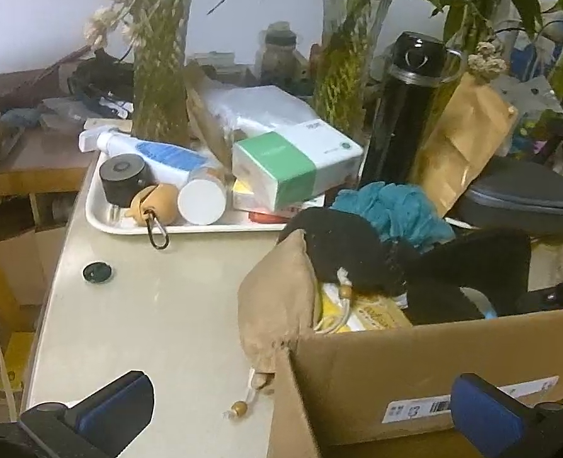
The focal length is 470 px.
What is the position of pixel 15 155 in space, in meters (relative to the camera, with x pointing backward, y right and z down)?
(-0.797, -0.516, -0.150)

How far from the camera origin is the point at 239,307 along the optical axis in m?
0.42

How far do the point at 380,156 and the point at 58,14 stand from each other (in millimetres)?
889

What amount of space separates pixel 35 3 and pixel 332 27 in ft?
2.61

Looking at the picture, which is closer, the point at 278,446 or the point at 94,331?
the point at 278,446

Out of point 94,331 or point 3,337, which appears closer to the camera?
point 94,331

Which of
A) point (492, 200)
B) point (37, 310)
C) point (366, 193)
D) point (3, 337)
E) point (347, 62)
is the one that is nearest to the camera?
point (366, 193)

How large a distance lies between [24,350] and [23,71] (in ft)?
2.17

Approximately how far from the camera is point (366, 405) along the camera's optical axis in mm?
221

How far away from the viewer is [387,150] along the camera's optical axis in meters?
0.54

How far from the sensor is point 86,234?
1.654 feet

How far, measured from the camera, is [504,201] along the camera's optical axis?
545 millimetres

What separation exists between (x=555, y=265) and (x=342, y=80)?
38.9 centimetres

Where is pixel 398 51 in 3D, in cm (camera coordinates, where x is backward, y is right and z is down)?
(-48.8, 12.9, -20.1)

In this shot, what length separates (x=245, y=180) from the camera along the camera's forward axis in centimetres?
54.6

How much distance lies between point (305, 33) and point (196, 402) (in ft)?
3.12

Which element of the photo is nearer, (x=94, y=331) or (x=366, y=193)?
(x=94, y=331)

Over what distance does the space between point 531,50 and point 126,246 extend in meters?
1.15

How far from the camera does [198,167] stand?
55.1cm

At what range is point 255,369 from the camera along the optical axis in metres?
0.36

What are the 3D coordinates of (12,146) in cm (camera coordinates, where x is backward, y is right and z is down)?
(-81.3, -53.4, -17.3)

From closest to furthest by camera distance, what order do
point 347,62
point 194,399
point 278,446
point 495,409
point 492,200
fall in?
1. point 495,409
2. point 278,446
3. point 194,399
4. point 492,200
5. point 347,62

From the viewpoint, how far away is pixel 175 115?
612 millimetres
